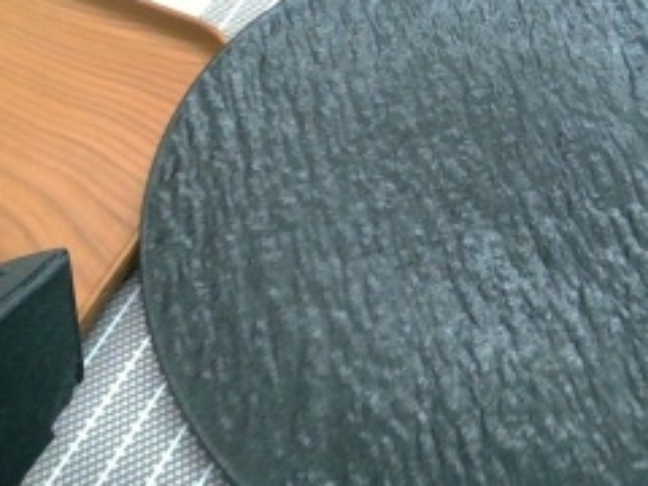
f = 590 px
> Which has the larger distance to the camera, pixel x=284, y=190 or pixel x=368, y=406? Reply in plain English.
Of pixel x=284, y=190 and pixel x=368, y=406, the one sitting further away is pixel x=284, y=190.
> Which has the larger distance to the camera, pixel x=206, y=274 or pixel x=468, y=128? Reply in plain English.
Of pixel x=206, y=274 and pixel x=468, y=128, the one sitting further away is pixel x=468, y=128.
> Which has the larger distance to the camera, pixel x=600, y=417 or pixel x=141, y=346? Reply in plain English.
Of pixel x=600, y=417 and pixel x=141, y=346, the one sitting further away is pixel x=141, y=346.
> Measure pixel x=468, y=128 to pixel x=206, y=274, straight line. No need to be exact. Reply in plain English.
From pixel x=468, y=128 to pixel x=206, y=274 it is 10 cm.
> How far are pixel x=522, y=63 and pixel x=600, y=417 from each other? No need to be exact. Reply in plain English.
As the crow flies, pixel x=522, y=63 to pixel x=600, y=417 is 12 cm.
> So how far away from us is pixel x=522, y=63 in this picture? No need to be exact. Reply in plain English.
The range from the camera to pixel x=522, y=63 is 20 cm.
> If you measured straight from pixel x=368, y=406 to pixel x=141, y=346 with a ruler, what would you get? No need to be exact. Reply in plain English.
As the crow flies, pixel x=368, y=406 to pixel x=141, y=346 is 7 cm.
